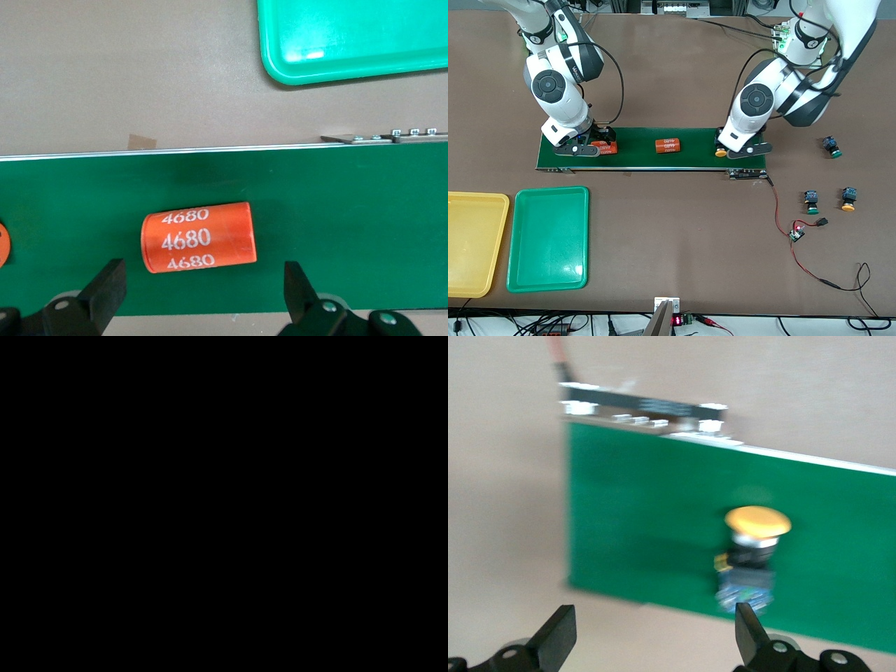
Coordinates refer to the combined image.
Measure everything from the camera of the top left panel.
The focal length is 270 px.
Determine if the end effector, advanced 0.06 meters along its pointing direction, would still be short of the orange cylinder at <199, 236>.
no
